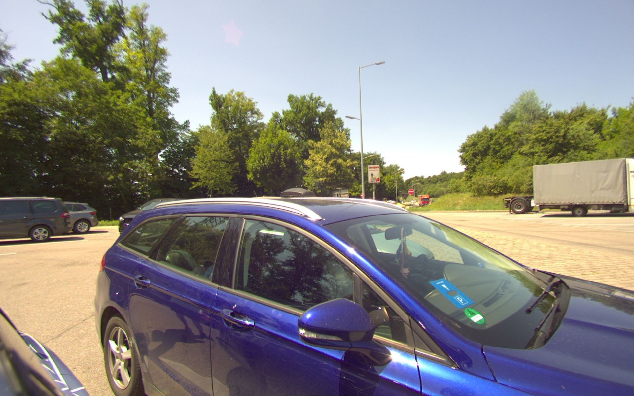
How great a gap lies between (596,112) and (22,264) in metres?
58.2

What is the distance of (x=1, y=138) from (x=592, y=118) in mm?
54623

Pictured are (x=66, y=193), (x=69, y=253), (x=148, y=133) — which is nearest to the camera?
(x=69, y=253)

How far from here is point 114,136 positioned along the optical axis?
84.1 feet

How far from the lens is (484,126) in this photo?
158ft

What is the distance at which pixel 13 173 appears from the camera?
833 inches

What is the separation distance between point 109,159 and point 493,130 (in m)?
49.9

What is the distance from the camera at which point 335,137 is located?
24.9m

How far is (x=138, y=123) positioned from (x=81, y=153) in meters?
6.63

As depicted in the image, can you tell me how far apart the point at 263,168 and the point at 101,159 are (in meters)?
14.7

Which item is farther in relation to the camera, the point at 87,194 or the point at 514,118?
the point at 514,118

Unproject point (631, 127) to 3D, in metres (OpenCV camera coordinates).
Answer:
(31.62, -6.70, 32.57)

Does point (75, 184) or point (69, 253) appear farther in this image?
point (75, 184)

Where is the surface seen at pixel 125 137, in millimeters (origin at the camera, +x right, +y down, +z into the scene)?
(-15562, -4805, 27456)

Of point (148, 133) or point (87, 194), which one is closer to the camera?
point (87, 194)

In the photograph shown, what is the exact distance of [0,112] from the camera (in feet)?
69.4

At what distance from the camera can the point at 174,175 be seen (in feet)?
133

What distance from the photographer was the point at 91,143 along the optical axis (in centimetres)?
2506

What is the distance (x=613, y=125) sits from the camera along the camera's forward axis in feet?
118

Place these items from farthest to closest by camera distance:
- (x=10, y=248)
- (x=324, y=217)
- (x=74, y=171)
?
(x=74, y=171) > (x=10, y=248) > (x=324, y=217)

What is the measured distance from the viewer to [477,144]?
154ft

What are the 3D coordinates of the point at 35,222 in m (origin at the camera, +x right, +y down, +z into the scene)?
(-10.54, 0.97, 12.53)

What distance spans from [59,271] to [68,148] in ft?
75.9
